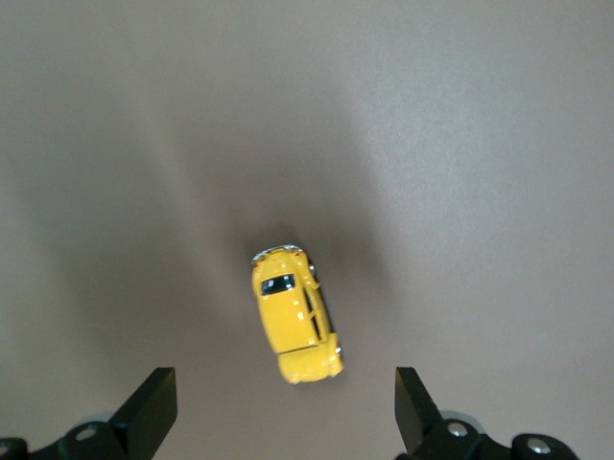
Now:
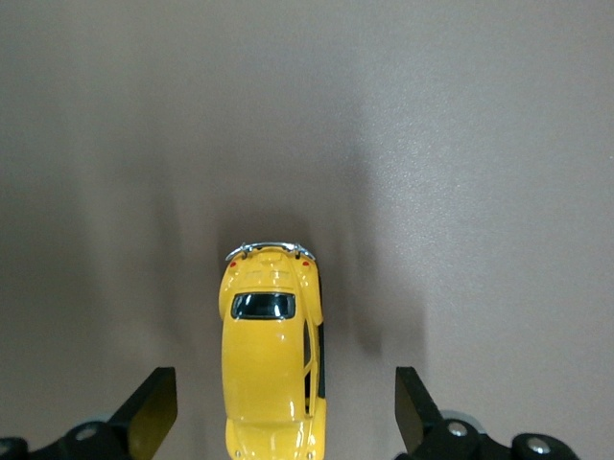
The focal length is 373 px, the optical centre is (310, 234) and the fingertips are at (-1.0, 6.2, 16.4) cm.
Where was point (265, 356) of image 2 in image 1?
[287, 313]
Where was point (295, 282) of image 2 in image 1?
[293, 266]
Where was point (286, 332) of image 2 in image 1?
[295, 296]
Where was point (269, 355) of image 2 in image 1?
[289, 312]
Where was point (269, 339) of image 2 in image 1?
[286, 303]
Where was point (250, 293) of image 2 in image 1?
[270, 279]
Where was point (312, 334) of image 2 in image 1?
[311, 294]
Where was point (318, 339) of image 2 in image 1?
[318, 296]
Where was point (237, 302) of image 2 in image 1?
[263, 286]
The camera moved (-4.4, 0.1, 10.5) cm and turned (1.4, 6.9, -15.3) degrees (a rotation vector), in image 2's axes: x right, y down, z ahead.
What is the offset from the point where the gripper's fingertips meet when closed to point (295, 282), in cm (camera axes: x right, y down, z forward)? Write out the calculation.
Same point in image 1: (293, 266)
Lens distortion: small
With the camera's turn undone = (293, 266) rotated by (-1.4, -6.9, 15.3) degrees = (239, 264)
Parallax in x = 239 - 295 = -56 px
Pixels from centre = 239 - 310 = -71 px
Depth = (focal length * move right - pixels from centre * move ahead) / parallax = (373 * (-4.4) - (-71) * 10.5) / (-56) = (-1641.2 - (-745.5)) / (-56) = -895.7 / (-56) = 16.0 cm
Right of the camera = (x - centre x) * depth / focal length = (295 - 310) * 16.0 / 373 = -0.6 cm
Down from the camera = (y - centre y) * depth / focal length = (282 - 234) * 16.0 / 373 = 2.1 cm
Offset = (right, down, depth) - fingertips = (-0.6, 2.1, 16.0) - (-1.0, 6.2, 16.4) = (0.4, -4.1, -0.4) cm
Between the fingers? no
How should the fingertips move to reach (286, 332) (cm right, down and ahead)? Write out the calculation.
Same point in image 1: (295, 296)
Lens distortion: small
With the camera's turn undone = (295, 296) rotated by (-1.4, -6.9, 15.3) degrees = (232, 294)
Parallax in x = 232 - 286 = -54 px
Pixels from centre = 232 - 310 = -78 px
Depth = (focal length * move right - pixels from centre * move ahead) / parallax = (373 * (-4.4) - (-78) * 10.5) / (-54) = (-1641.2 - (-819)) / (-54) = -822.2 / (-54) = 15.2 cm
Right of the camera = (x - centre x) * depth / focal length = (286 - 310) * 15.2 / 373 = -1.0 cm
Down from the camera = (y - centre y) * depth / focal length = (332 - 234) * 15.2 / 373 = 4.0 cm
Offset = (right, down, depth) - fingertips = (-1.0, 4.0, 15.2) - (-1.0, 6.2, 16.4) = (0.0, -2.2, -1.2) cm
Between the fingers? no
